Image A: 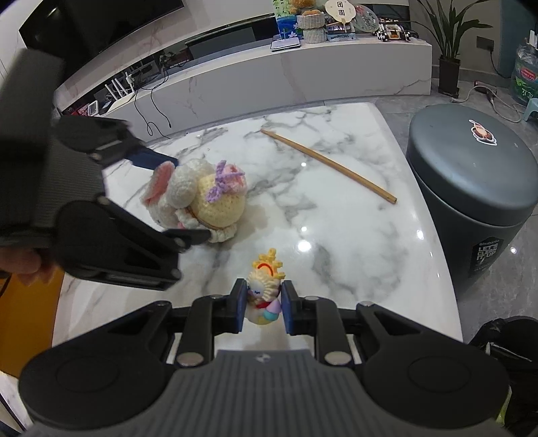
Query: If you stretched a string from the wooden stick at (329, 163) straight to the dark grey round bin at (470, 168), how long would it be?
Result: 18.8 cm
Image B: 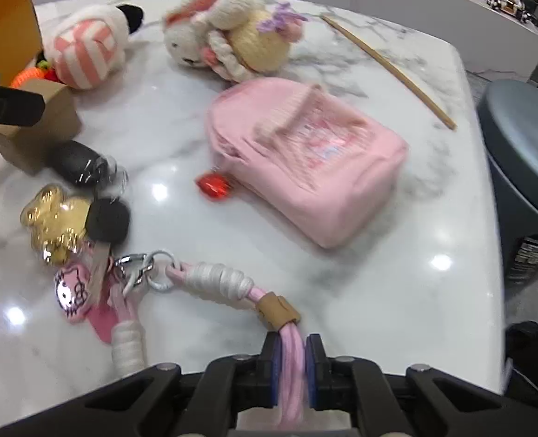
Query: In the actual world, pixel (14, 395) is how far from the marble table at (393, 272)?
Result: 23.3 cm
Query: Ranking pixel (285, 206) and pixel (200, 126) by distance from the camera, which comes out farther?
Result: pixel (200, 126)
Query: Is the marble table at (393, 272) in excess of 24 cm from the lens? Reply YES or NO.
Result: NO
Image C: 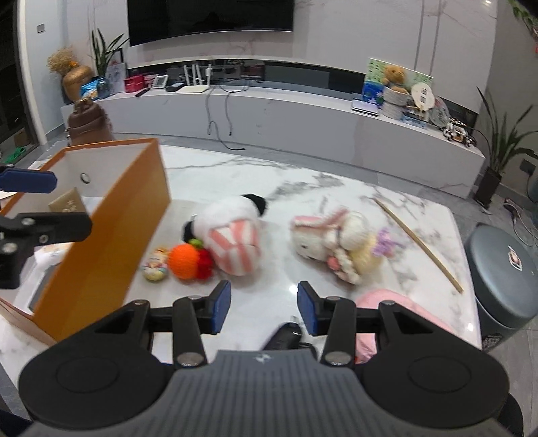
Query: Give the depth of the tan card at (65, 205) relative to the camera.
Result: 30.3 cm
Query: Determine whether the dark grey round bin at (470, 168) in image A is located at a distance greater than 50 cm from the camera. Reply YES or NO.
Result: NO
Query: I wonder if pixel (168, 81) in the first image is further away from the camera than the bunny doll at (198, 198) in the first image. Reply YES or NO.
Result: YES
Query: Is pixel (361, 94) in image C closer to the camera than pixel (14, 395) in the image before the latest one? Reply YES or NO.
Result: NO
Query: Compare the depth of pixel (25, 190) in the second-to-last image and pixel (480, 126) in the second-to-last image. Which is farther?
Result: pixel (480, 126) in the second-to-last image
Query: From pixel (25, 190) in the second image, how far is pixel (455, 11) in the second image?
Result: 135.7 cm
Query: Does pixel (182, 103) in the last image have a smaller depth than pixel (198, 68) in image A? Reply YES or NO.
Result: NO
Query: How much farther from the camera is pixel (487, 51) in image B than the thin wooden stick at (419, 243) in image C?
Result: 69.8 cm
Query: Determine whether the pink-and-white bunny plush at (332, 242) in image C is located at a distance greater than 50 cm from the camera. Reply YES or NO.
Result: NO
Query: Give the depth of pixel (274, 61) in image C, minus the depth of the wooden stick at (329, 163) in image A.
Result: 101.7 cm
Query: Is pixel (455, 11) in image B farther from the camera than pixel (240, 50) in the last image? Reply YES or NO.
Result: NO
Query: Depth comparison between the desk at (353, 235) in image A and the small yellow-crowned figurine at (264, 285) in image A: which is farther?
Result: the desk
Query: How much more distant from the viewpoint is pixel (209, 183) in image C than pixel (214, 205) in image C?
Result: 14.5 cm
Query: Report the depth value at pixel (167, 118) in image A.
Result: 127.6 cm
